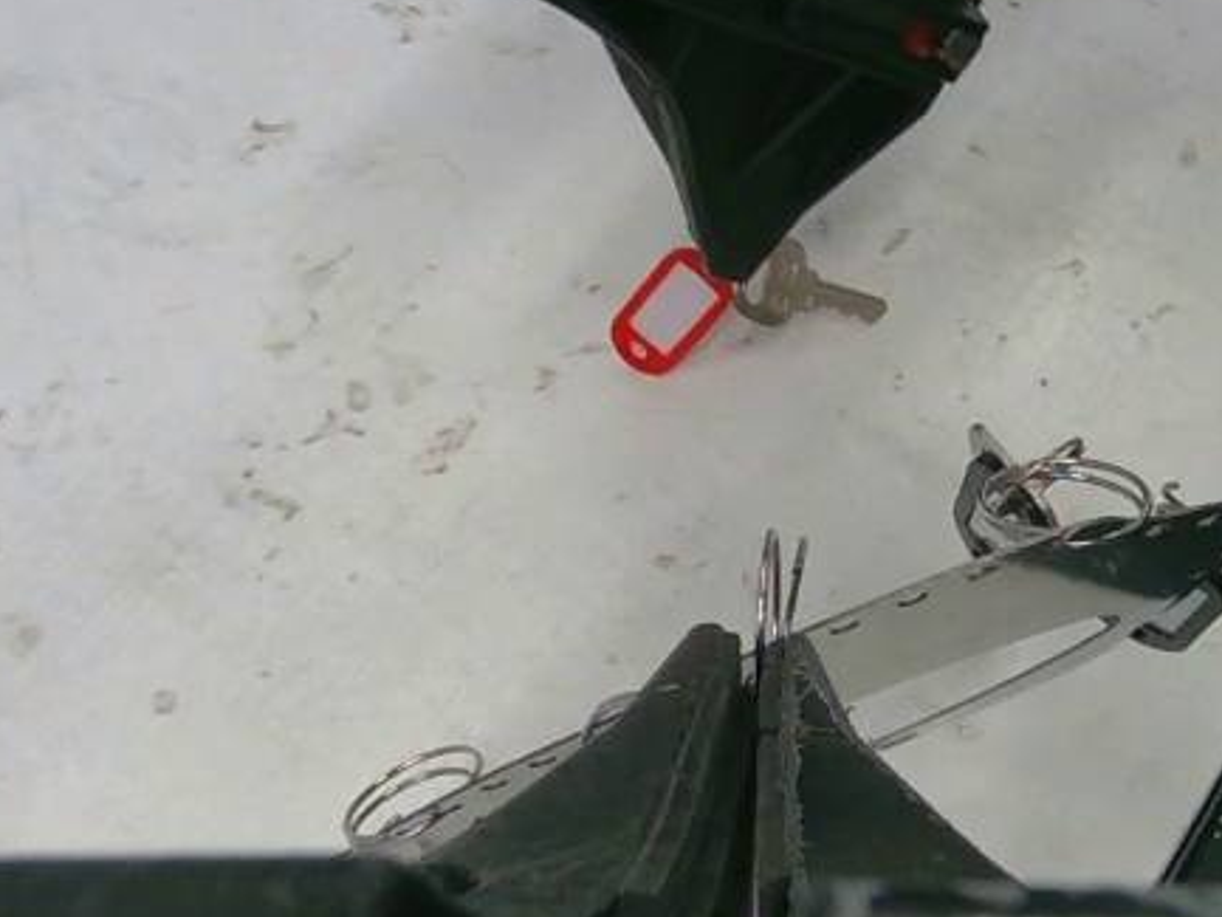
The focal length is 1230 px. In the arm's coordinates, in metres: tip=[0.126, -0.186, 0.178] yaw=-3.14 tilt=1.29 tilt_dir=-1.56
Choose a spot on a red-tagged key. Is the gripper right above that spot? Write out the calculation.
Red-tagged key: at (675, 303)
Spot straight below the gripper: (796, 847)
Error right in the image ~ -0.038 m
Error up in the image ~ 0.156 m
Image right, in the arm's axes = (cos(yaw), sin(yaw)) = (cos(-3.14), sin(-3.14)) = (-1.000, -0.002)
Image up, in the arm's axes = (-sin(yaw), cos(yaw)) = (0.002, -1.000)
Move = error right * image right + error up * image up = -0.038 * (-1.000, -0.002) + 0.156 * (0.002, -1.000) = (0.038, -0.156) m
New position = tip + move = (0.126, -0.186) + (0.038, -0.156) = (0.164, -0.342) m
Length of the move = sqrt(0.038**2 + (-0.156)**2) = 0.161 m
Lined up (within 0.02 m)? 0.161 >= 0.02, so no
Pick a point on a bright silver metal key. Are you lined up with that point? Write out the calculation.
Bright silver metal key: at (800, 289)
Spot straight below the gripper: (796, 847)
Error right in the image ~ -0.001 m
Error up in the image ~ 0.162 m
Image right, in the arm's axes = (cos(yaw), sin(yaw)) = (cos(-3.14), sin(-3.14)) = (-1.000, -0.002)
Image up, in the arm's axes = (-sin(yaw), cos(yaw)) = (0.002, -1.000)
Move = error right * image right + error up * image up = -0.001 * (-1.000, -0.002) + 0.162 * (0.002, -1.000) = (0.001, -0.162) m
New position = tip + move = (0.126, -0.186) + (0.001, -0.162) = (0.127, -0.348) m
Length of the move = sqrt(0.001**2 + (-0.162)**2) = 0.162 m
Lined up (within 0.02 m)? 0.162 >= 0.02, so no
